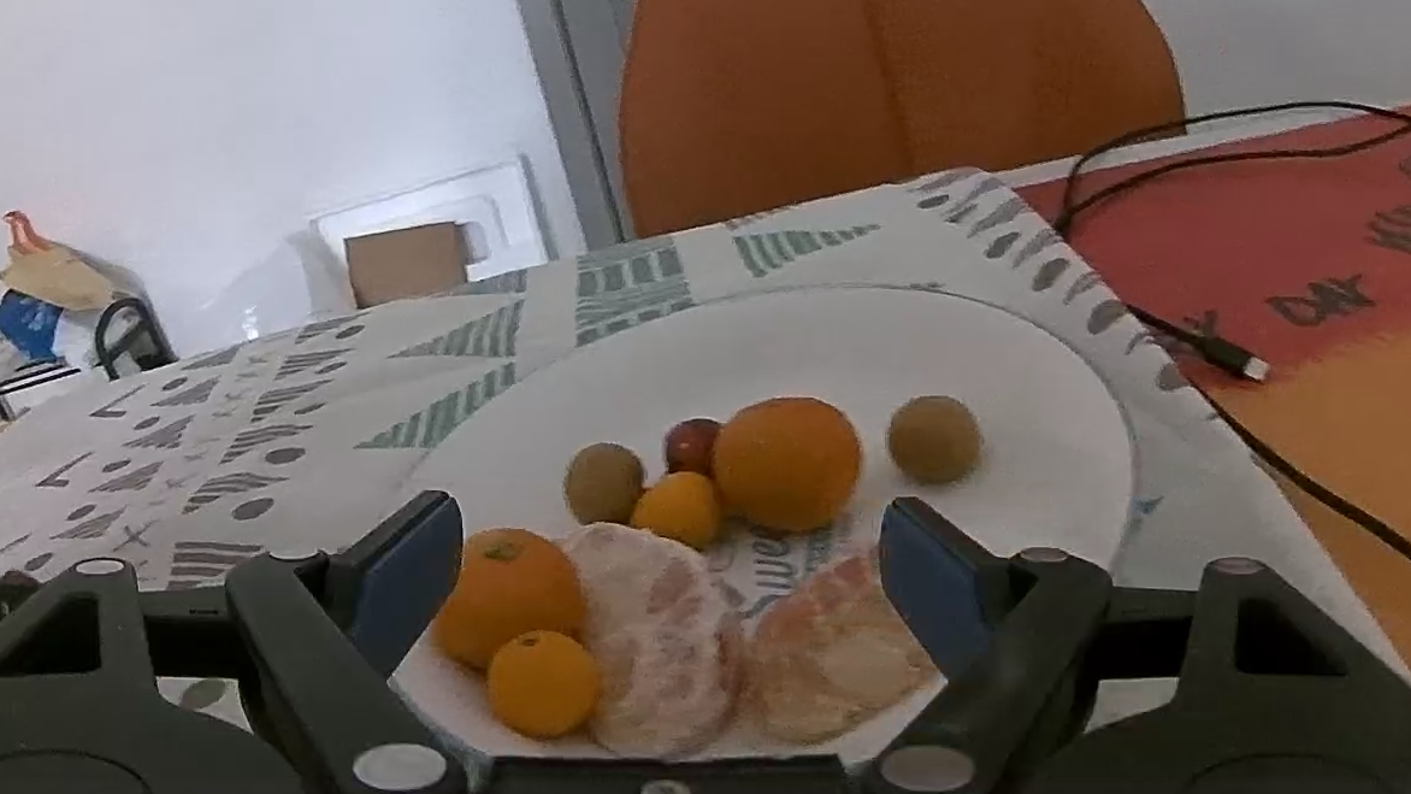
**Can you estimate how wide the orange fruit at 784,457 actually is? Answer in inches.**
Around 1.6 inches.

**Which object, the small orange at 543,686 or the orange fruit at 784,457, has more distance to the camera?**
The orange fruit.

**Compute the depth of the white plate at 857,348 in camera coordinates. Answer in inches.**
Around 11.8 inches.

